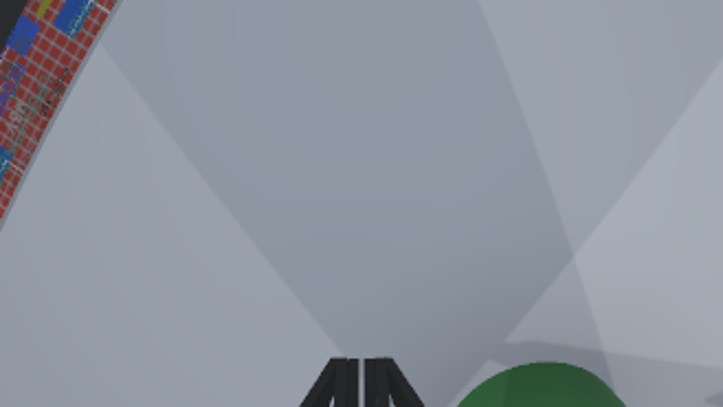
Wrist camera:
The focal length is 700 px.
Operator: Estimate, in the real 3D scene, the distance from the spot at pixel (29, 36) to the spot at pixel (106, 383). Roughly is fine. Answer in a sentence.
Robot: That's roughly 74 cm.
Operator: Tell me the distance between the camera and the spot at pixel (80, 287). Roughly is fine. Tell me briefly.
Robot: Estimated at 17 cm.
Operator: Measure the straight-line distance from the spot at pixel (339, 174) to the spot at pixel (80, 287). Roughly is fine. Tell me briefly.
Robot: Around 7 cm, point to point.
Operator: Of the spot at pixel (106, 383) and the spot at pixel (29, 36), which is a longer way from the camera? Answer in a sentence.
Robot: The spot at pixel (29, 36) is further.
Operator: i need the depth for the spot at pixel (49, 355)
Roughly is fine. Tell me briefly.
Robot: About 17 cm.
